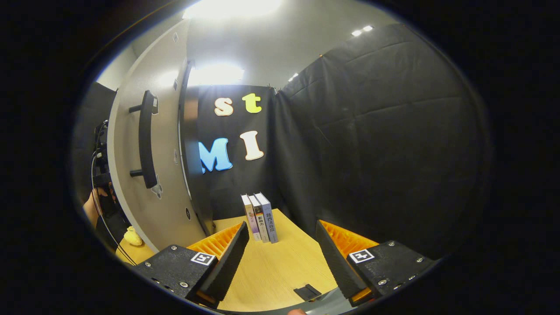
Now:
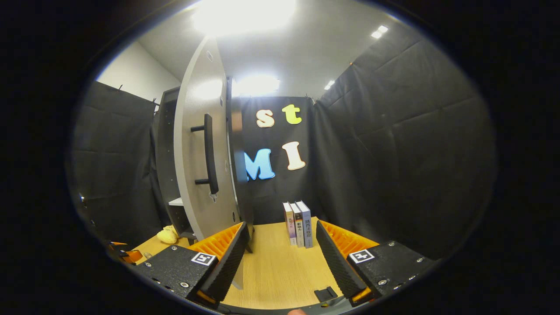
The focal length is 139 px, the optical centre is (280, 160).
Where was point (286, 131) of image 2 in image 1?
[245, 120]
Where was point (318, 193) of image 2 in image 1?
[278, 184]
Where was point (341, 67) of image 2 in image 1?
[309, 59]
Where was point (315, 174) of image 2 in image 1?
[273, 165]
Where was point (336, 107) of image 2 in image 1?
[298, 97]
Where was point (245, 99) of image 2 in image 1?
[204, 87]
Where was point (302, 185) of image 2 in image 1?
[260, 176]
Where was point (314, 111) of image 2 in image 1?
[275, 101]
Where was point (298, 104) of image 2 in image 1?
[259, 93]
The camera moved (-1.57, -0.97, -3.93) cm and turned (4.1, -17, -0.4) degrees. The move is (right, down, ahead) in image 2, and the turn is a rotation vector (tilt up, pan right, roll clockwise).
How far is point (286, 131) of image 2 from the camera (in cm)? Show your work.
Match in image 1: (245, 120)
Lens distortion: too large to triangulate
Depth ~ 131.6 cm
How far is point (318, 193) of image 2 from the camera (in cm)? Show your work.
Match in image 1: (278, 184)
Lens distortion: too large to triangulate
Depth ~ 119.5 cm
